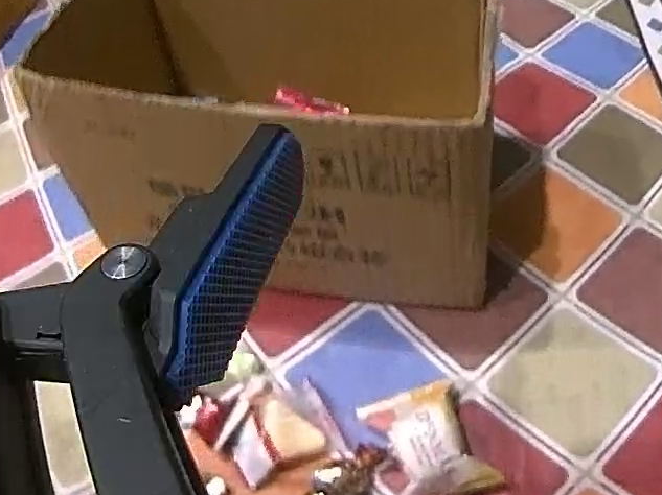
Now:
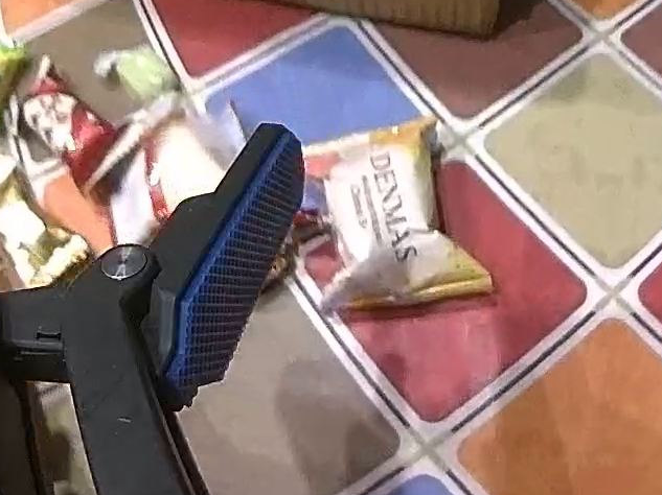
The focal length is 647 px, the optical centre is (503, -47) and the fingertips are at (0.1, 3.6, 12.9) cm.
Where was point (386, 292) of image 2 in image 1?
[439, 492]
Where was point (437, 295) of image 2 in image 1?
[471, 490]
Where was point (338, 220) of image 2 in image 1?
[402, 456]
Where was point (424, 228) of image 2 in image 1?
[458, 454]
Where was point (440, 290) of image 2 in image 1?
[473, 487]
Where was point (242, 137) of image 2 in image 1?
[320, 402]
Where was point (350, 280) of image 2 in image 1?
[416, 489]
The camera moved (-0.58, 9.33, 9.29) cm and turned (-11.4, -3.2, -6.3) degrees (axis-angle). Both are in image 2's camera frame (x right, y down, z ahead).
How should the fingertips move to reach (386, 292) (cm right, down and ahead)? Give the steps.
In image 1: (439, 492)
Lens distortion: too large to triangulate
Depth ≈ 16.4 cm
Right of the camera ≈ -3.3 cm
Down from the camera ≈ 9.7 cm
Offset = (right, down, depth) - fingertips = (-3.3, 9.7, 16.4) - (0.1, 3.6, 12.9) = (-3.4, 6.1, 3.5) cm
Is that point where the fingertips would close? no
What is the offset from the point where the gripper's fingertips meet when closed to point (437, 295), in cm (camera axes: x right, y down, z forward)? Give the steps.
In image 1: (471, 490)
Lens distortion: too large to triangulate
Depth ≈ 16.8 cm
Right of the camera ≈ -1.9 cm
Down from the camera ≈ 9.9 cm
Offset = (right, down, depth) - fingertips = (-1.9, 9.9, 16.8) - (0.1, 3.6, 12.9) = (-2.0, 6.3, 3.9) cm
Is that point where the fingertips would close? no
